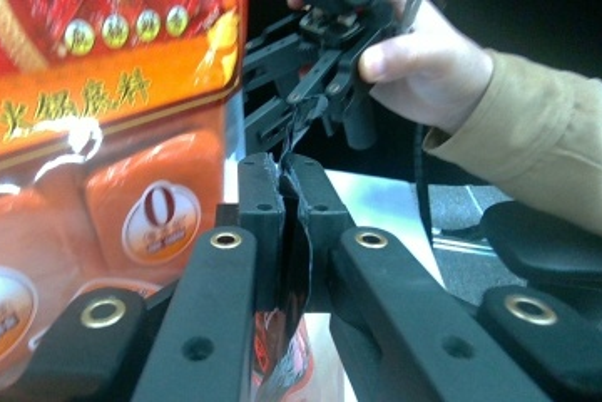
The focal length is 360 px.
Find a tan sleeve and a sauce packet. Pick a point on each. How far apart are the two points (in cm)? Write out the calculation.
Tan sleeve: pixel (542, 134), depth ≈ 26.9 cm
Sauce packet: pixel (291, 275), depth ≈ 9.2 cm
Gap in the image plane ≈ 21.8 cm
Depth gap = 26.9 - 9.2 = 17.7 cm
Distance = √(gap in the image plane² + depth gap²) = √(21.8² + 17.7²) = 28.1 cm
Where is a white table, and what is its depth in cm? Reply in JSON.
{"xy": [380, 201], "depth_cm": 35.9}
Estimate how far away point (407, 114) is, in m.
0.298
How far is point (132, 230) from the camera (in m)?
0.141
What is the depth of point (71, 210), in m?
0.123
